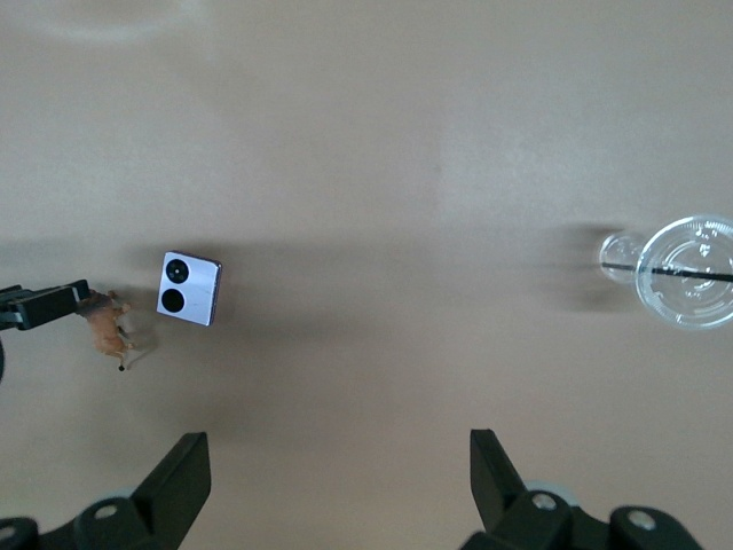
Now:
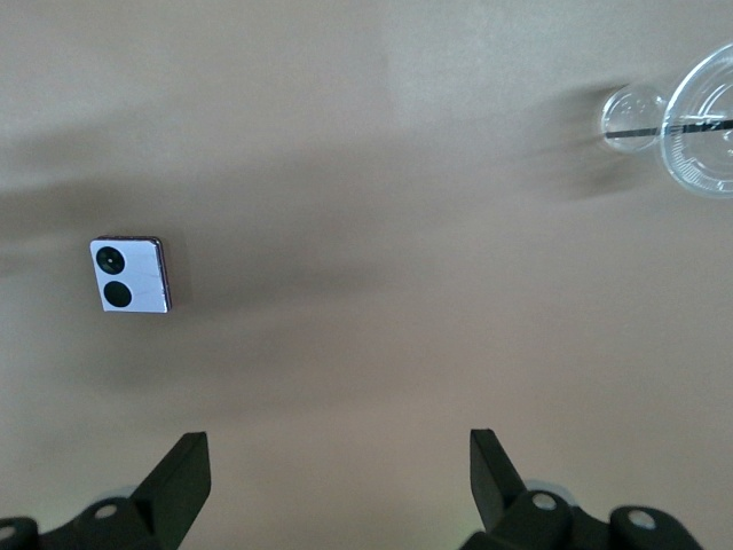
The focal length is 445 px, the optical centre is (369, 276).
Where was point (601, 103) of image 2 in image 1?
[602, 239]
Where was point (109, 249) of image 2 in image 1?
[179, 261]
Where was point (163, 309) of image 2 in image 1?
[205, 322]
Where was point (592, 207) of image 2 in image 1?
[584, 321]
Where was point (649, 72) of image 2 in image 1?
[643, 224]
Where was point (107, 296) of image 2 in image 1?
[163, 299]
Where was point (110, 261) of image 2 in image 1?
[176, 272]
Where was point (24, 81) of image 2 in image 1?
[161, 123]
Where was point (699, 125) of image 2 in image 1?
[664, 269]
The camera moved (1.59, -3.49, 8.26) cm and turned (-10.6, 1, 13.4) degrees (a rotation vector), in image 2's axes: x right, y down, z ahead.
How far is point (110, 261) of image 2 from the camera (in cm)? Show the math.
In image 1: (176, 272)
Lens distortion: small
With the camera's turn undone = (176, 272) rotated by (10.6, -1, -13.4) degrees = (160, 236)
Disparity in x = 160 − 110 = 50 px
Pixels from centre = 160 − 369 = -209 px
Depth = (focal length × move right − pixels from centre × move ahead) ÷ disparity = (445 × 1.59 − (-209) × 8.26) ÷ 50 = (707.55 − (-1726.34)) ÷ 50 = 2433.89 ÷ 50 = 48.7 cm
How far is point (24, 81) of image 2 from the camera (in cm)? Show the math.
In image 1: (161, 123)
Lens distortion: small
With the camera's turn undone = (161, 123) rotated by (10.6, -1, -13.4) degrees = (93, 83)
Disparity in x = 93 − 24 = 69 px
Pixels from centre = 93 − 369 = -276 px
Depth = (focal length × move right − pixels from centre × move ahead) ÷ disparity = (445 × 1.59 − (-276) × 8.26) ÷ 69 = (707.55 − (-2279.76)) ÷ 69 = 2987.31 ÷ 69 = 43.3 cm
